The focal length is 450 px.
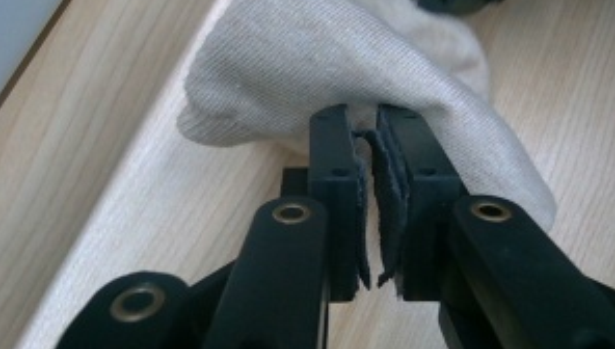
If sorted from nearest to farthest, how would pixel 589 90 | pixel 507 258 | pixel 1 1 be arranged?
pixel 507 258, pixel 1 1, pixel 589 90

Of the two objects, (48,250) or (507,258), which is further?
(48,250)

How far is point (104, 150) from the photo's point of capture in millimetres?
148

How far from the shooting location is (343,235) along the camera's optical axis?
0.08 meters

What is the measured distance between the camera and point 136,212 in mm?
144

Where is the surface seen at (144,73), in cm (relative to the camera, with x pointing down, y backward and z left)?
(-3.4, -15.2, 5.4)

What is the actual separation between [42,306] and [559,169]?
0.549 feet

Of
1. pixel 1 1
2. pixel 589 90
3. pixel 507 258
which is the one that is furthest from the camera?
pixel 589 90

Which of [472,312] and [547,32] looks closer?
[472,312]

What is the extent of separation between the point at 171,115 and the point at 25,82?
5.0 cm

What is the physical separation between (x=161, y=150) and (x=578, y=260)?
5.43 inches

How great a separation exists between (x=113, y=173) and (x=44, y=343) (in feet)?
0.17

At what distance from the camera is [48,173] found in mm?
147

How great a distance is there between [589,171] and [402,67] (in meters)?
0.09

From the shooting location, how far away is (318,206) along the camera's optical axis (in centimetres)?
7.6

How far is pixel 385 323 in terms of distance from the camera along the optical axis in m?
0.14

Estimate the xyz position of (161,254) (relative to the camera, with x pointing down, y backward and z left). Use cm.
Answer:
(2.4, -14.2, 4.5)

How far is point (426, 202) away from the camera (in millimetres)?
78

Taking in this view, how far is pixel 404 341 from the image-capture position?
137mm

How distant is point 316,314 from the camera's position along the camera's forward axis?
56 millimetres

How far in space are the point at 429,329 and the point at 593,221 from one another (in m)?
0.06

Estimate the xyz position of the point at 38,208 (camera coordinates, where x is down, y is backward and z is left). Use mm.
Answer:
(10, -145, 83)
